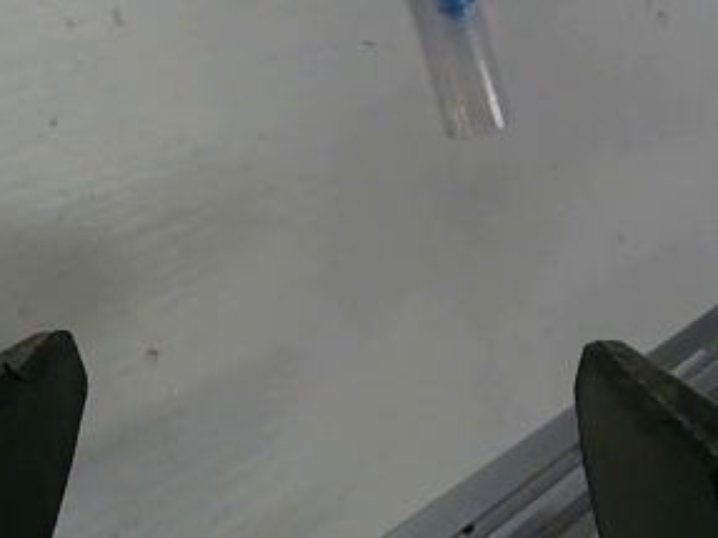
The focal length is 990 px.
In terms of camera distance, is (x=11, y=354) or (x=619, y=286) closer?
(x=11, y=354)

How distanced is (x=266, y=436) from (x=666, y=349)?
0.155 m

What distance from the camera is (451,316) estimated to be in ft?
0.820

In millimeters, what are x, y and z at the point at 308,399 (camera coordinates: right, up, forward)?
(-11, -29, 224)

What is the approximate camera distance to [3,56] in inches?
6.73

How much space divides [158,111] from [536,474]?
15.5cm

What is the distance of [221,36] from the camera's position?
0.198 meters

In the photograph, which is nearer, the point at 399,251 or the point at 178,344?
the point at 178,344

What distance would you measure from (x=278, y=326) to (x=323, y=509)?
0.047 metres

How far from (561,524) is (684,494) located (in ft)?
0.669

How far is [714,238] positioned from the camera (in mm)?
326

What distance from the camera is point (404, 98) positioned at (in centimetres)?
23.2

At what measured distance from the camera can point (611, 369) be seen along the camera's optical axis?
0.427 feet

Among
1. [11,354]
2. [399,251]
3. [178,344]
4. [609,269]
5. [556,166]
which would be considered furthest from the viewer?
[609,269]

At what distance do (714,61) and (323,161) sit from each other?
0.161 meters

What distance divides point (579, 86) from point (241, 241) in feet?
0.383

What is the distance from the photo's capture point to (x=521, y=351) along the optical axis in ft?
0.881

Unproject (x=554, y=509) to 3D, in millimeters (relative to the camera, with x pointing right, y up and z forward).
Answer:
(58, -71, 291)

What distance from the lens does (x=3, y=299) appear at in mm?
176

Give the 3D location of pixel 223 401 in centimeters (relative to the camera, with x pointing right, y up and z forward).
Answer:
(-2.9, -2.8, 20.9)

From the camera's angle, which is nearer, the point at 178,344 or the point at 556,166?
the point at 178,344

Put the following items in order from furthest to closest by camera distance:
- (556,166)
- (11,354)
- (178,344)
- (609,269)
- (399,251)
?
(609,269) > (556,166) > (399,251) > (178,344) > (11,354)

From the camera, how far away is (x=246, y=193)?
0.207m
